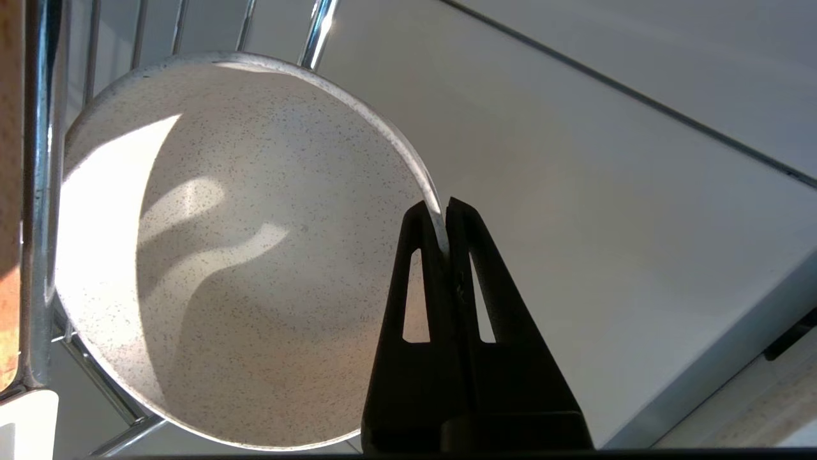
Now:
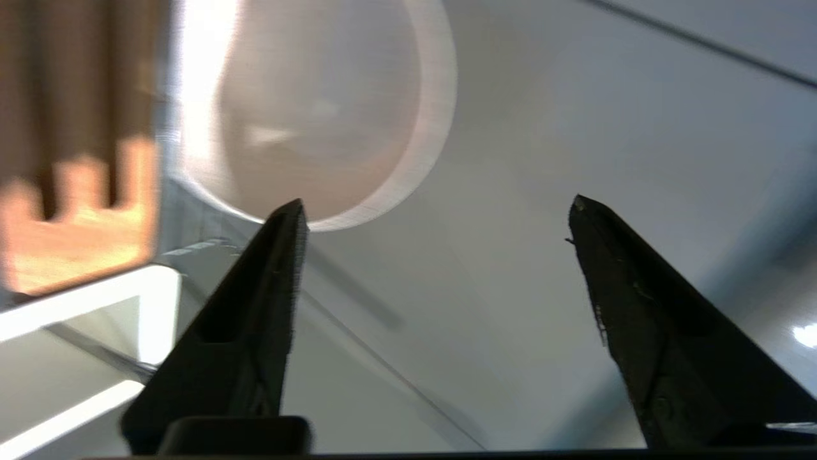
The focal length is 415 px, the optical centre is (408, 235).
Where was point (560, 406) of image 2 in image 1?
out of view
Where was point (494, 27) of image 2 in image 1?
[482, 81]
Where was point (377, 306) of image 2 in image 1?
hidden
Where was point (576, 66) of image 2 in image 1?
[572, 134]
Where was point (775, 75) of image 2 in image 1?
[791, 170]
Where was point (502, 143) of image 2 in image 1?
[484, 207]
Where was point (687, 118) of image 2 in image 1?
[693, 204]
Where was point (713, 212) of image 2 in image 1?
[715, 307]
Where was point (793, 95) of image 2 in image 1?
[809, 193]
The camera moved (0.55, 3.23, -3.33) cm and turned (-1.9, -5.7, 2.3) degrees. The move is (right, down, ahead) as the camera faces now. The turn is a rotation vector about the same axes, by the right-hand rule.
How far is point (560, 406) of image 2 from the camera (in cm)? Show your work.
Match in image 1: out of view, so can't triangulate
Estimated depth: about 29.6 cm
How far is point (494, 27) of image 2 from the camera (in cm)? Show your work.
Match in image 1: (482, 81)
Lens distortion: small
With the camera's turn undone = (482, 81) rotated by (1.9, 5.7, -2.3) degrees = (520, 58)
Parallax in y = 58 - 27 = 31 px
Pixels from centre = 58 - 235 = -177 px
Depth = (focal length * move down - pixels from centre * move ahead) / parallax = (415 * 3.23 - (-177) * (-3.33)) / 31 = (1340.45 - 589.41) / 31 = 751.04 / 31 = 24.2 cm
